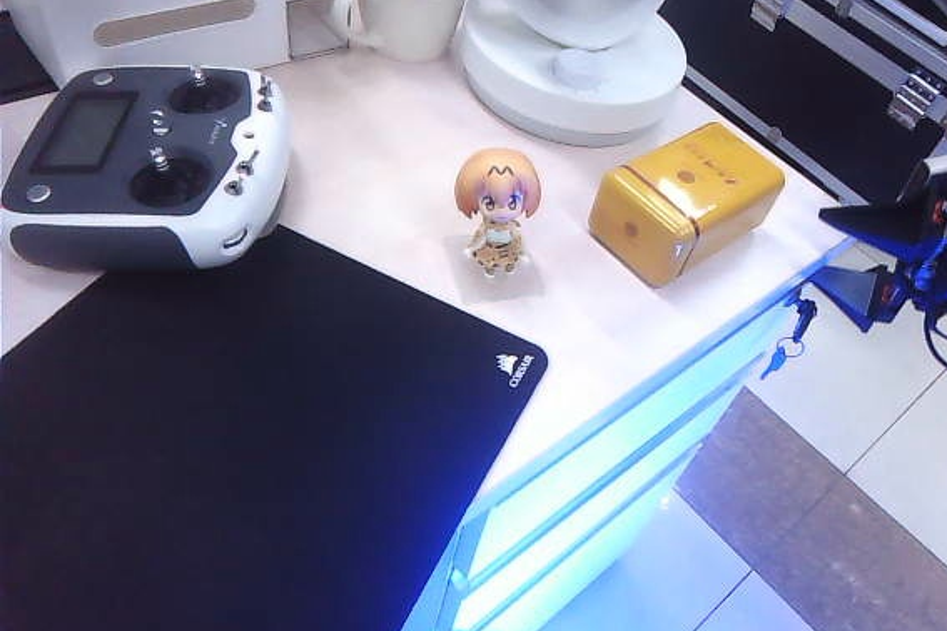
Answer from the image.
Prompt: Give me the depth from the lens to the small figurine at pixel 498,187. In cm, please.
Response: Somewhere near 47.5 cm.

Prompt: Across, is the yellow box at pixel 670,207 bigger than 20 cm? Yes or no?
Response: no

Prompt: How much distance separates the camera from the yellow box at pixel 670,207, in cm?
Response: Looks like 54.2 cm.

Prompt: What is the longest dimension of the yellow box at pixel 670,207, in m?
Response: Approximately 0.142 m.

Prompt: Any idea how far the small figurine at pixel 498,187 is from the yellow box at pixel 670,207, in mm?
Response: About 136 mm, straight-line.

